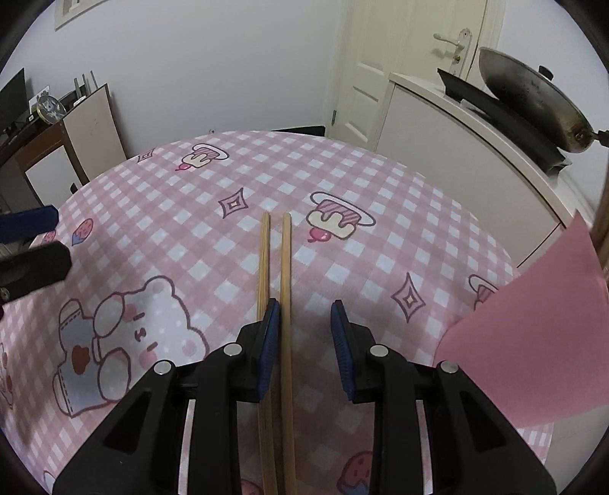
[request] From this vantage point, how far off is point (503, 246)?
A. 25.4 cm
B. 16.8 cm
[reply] A. 25.4 cm
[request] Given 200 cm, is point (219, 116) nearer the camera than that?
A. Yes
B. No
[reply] A. Yes
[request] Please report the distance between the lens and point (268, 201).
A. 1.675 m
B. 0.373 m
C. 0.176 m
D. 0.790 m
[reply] C. 0.176 m
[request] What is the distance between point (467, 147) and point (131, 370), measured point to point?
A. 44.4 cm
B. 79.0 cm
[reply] A. 44.4 cm
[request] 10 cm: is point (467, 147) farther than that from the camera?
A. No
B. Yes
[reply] B. Yes
